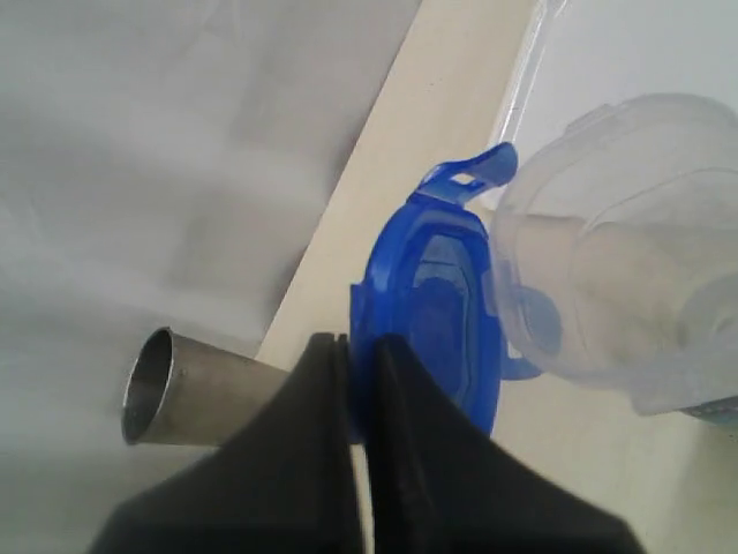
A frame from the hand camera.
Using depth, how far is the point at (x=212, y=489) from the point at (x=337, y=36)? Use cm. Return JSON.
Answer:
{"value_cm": 56.2}
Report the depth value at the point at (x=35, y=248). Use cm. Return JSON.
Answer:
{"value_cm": 48.3}
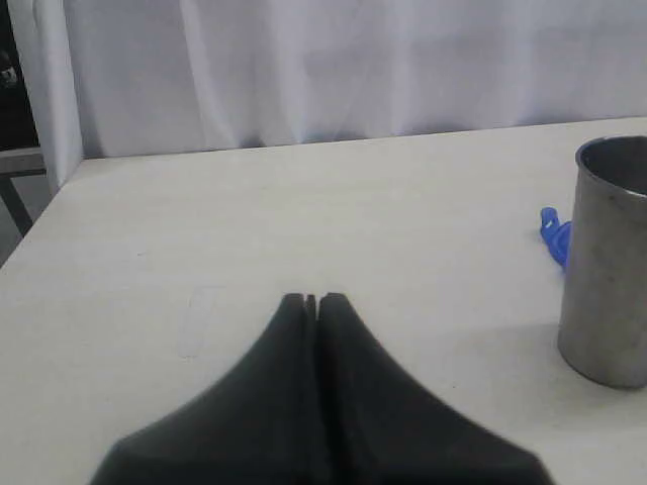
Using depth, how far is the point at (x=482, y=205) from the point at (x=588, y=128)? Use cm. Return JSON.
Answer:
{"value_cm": 26.2}
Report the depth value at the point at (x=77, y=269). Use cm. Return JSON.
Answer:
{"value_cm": 45.9}
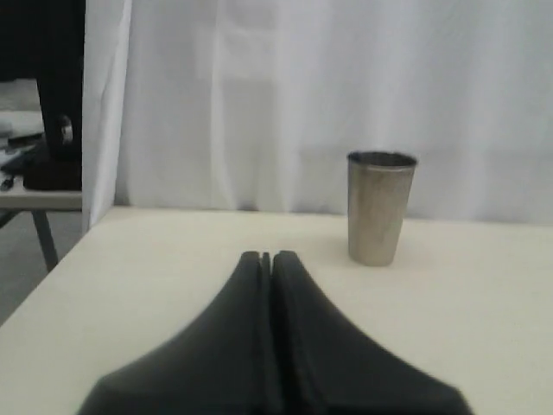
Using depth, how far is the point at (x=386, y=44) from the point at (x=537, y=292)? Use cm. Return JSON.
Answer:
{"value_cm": 37.9}
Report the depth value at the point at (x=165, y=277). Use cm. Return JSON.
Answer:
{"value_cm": 52.5}
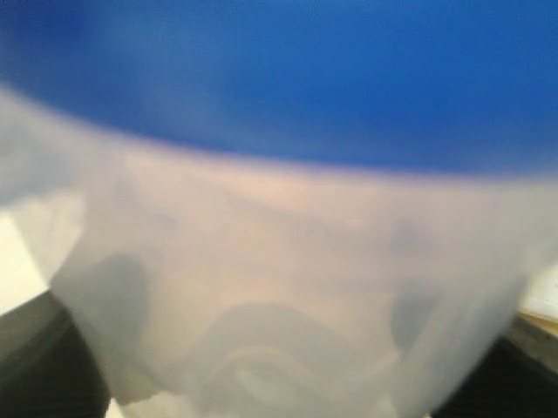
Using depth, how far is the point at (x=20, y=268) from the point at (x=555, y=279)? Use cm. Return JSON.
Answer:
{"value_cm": 27.3}
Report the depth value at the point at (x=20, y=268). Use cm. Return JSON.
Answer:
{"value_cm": 21.9}
